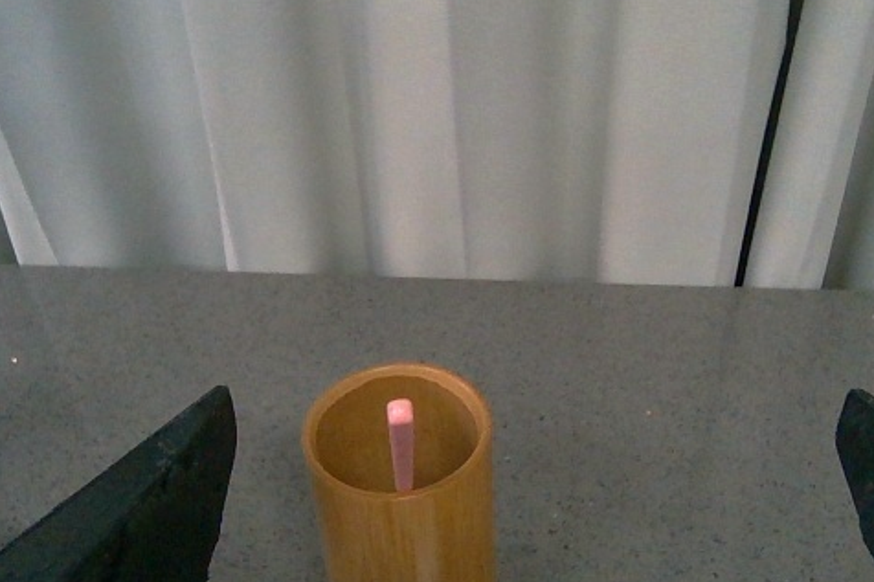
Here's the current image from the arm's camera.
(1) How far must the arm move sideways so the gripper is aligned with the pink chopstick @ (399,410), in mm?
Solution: left 26mm
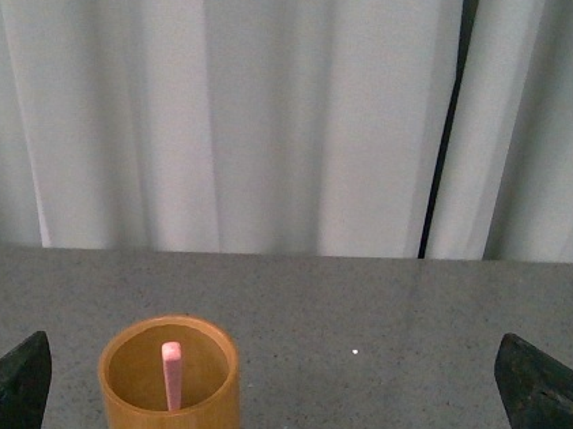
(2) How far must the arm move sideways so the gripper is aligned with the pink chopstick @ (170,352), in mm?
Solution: left 26mm
